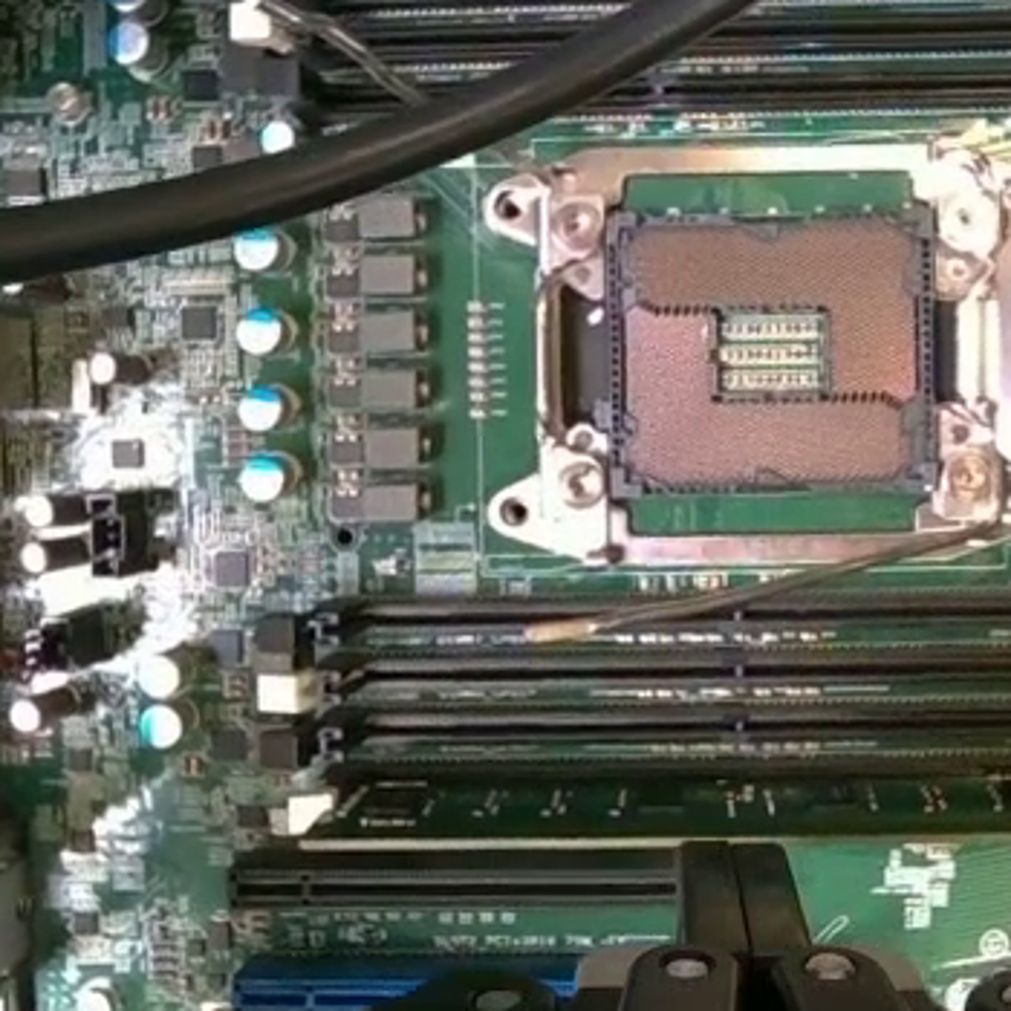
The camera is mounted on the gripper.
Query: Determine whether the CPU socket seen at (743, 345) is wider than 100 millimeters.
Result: No.
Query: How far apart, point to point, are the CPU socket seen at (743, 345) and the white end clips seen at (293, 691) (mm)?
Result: Roughly 100 millimeters.
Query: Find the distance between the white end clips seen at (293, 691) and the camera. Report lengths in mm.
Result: Roughly 194 millimeters.
